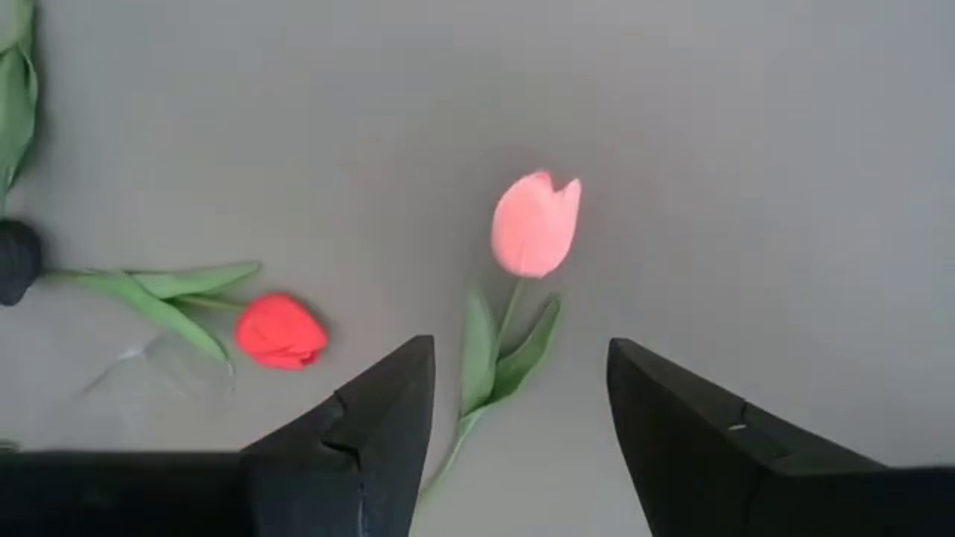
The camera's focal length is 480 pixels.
how much do i slide the jaws over and up or down so they're lined up on the pink artificial tulip at pixel 534,215
Tell me briefly.
1.2 centimetres right and 0.7 centimetres up.

The pink artificial tulip at pixel 534,215: still ahead of the fingertips after they advance 6.2 centimetres in the direction they face? (yes/no)
Yes.

how far r the fingers from the black bud at pixel 21,252
Tell me briefly.
Around 28.7 centimetres to the black bud at pixel 21,252.

